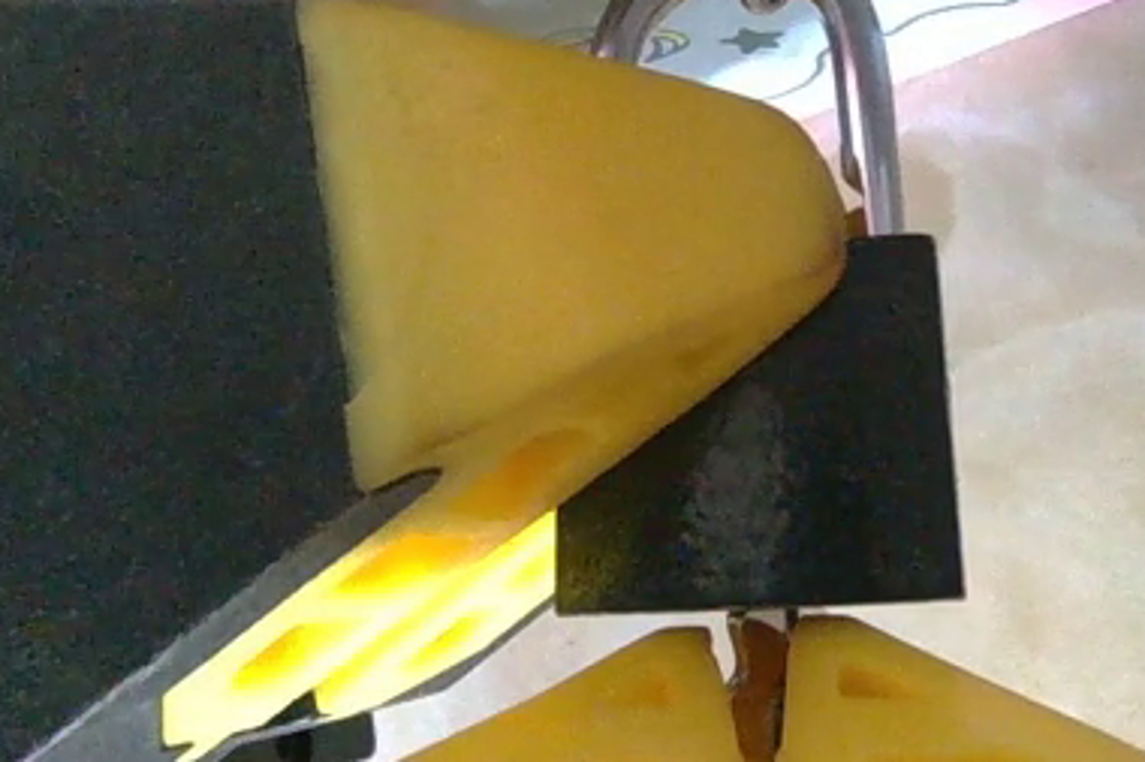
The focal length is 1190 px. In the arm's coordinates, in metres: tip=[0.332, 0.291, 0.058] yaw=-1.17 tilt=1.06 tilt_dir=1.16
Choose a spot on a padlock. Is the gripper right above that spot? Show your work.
Padlock: at (803, 489)
Spot straight below the gripper: (1079, 653)
Offset right in the picture ≈ 0.012 m, ignoring height (the point only appears left of the landing spot because of the viewpoint)
Offset up in the picture ≈ 0.016 m
Picture right, in the arm's axes = (cos(yaw), sin(yaw)) = (cos(-1.17), sin(-1.17)) = (0.390, -0.921)
Picture up, in the arm's axes = (-sin(yaw), cos(yaw)) = (0.921, 0.390)
Move = offset right * picture right + offset up * picture up = 0.012 * (0.390, -0.921) + 0.016 * (0.921, 0.390) = (0.019, -0.005) m
Target = tip + move = (0.332, 0.291) + (0.019, -0.005) = (0.351, 0.286) m
Distance to move = sqrt(0.019^2 + (-0.005)^2) = 0.01965 m
Lined up (within 0.02 m)? 0.01965 < 0.02, so yes
